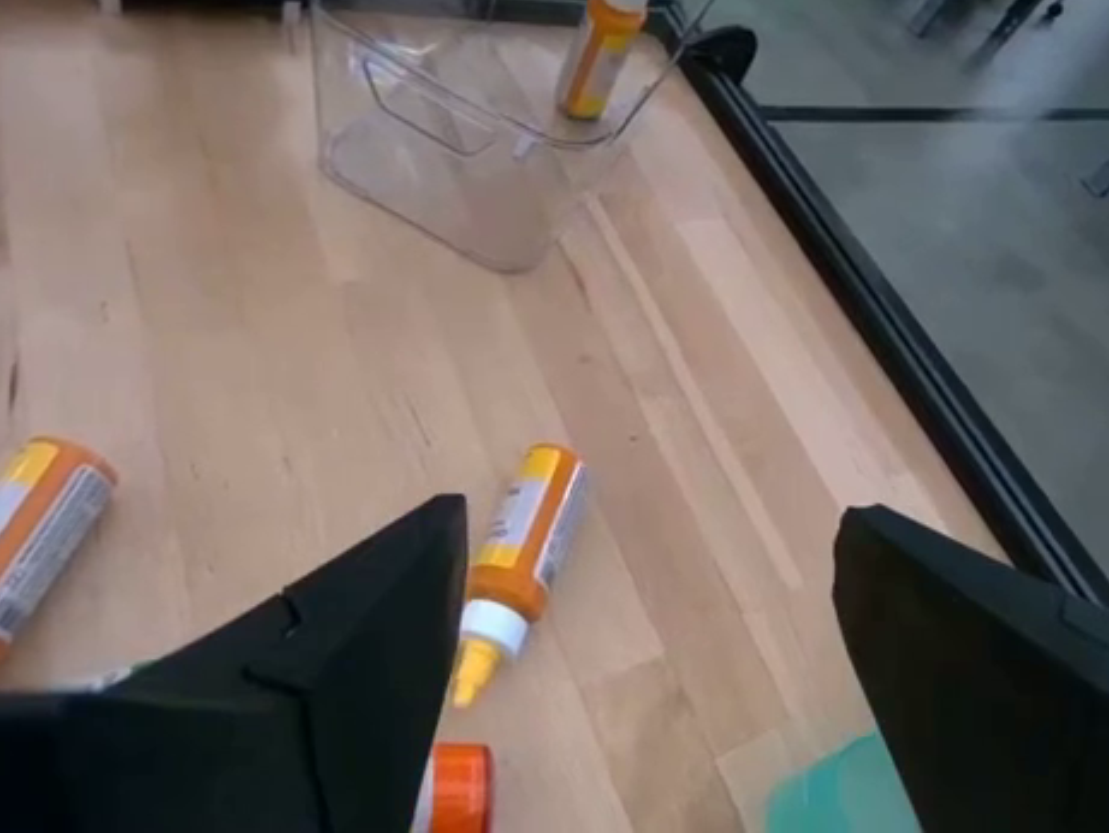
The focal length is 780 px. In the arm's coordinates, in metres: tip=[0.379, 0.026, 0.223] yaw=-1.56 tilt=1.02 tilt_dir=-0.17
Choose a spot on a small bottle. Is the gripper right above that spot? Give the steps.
Small bottle: at (525, 545)
Spot straight below the gripper: (423, 805)
Error right in the image ≈ 0.027 m
Error up in the image ≈ 0.096 m
Image right, in the arm's axes = (cos(yaw), sin(yaw)) = (cos(-1.56), sin(-1.56)) = (0.011, -1.000)
Image up, in the arm's axes = (-sin(yaw), cos(yaw)) = (1.000, 0.011)
Move = error right * image right + error up * image up = 0.027 * (0.011, -1.000) + 0.096 * (1.000, 0.011) = (0.096, -0.026) m
Goal = tip + move = (0.379, 0.026) + (0.096, -0.026) = (0.475, 0.000) m
Distance to move = sqrt(0.096^2 + (-0.026)^2) = 0.099 m
Lined up (within 0.02 m)? 0.099 >= 0.02, so no
